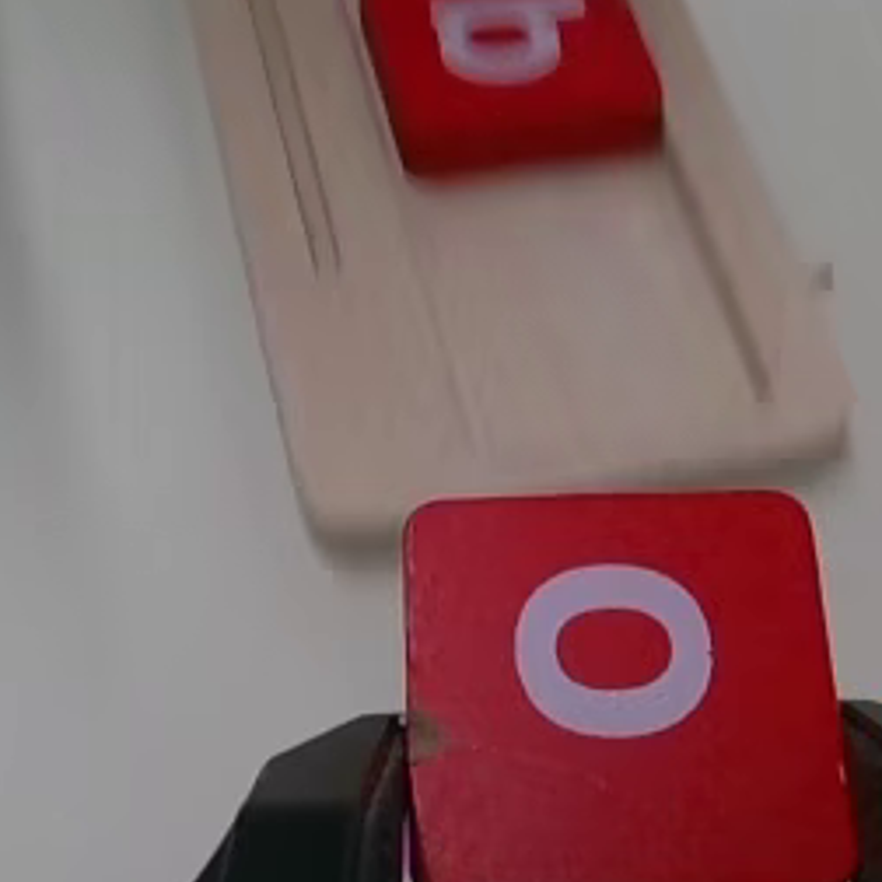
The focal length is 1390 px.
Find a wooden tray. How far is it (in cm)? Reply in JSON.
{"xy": [575, 327], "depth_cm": 15.5}
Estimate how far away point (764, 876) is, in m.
0.093
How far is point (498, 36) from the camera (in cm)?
16.4
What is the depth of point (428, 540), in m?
0.104
